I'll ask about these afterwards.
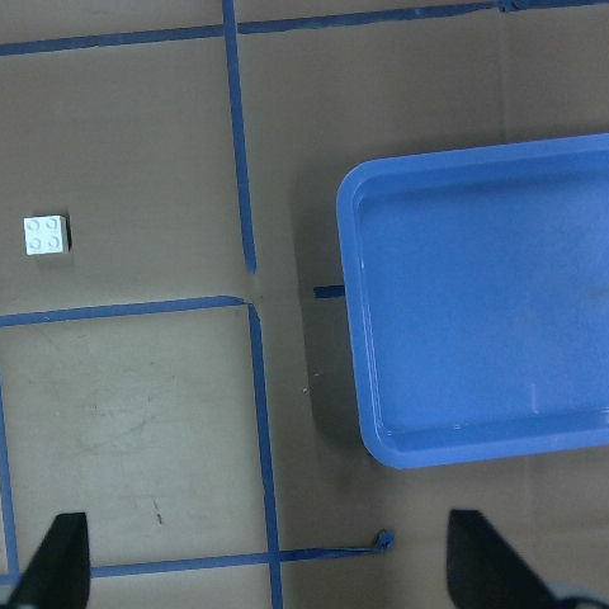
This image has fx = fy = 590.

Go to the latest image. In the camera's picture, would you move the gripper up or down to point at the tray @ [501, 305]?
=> Up.
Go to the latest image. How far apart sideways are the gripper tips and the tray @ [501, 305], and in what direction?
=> Right 237 mm.
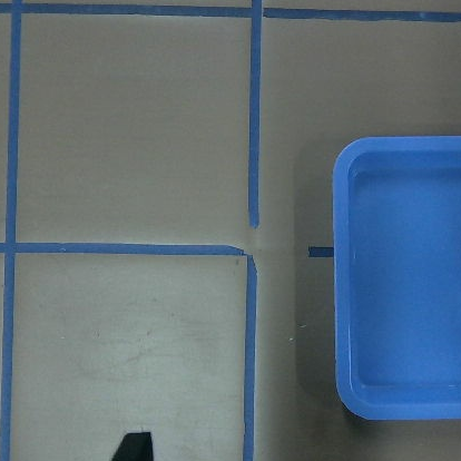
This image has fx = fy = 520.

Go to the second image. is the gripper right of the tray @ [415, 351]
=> No.
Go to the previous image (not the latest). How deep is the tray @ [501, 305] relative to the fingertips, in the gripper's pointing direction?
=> 372 mm.
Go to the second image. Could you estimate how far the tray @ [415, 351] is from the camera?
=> 514 mm.
